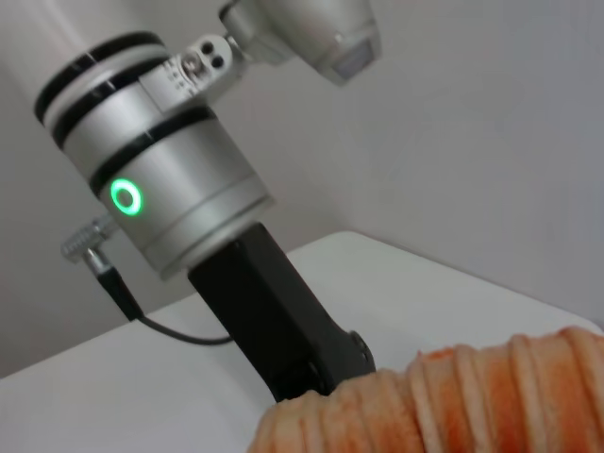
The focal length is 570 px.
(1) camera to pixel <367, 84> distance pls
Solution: 63.5cm.
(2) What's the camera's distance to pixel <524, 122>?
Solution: 48.3cm.
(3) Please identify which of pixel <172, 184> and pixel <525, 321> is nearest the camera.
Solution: Pixel <172, 184>.
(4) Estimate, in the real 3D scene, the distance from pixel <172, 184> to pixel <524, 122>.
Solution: 33.6cm.
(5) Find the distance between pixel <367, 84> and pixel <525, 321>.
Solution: 29.8cm.
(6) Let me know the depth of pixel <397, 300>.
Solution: 61.4cm.
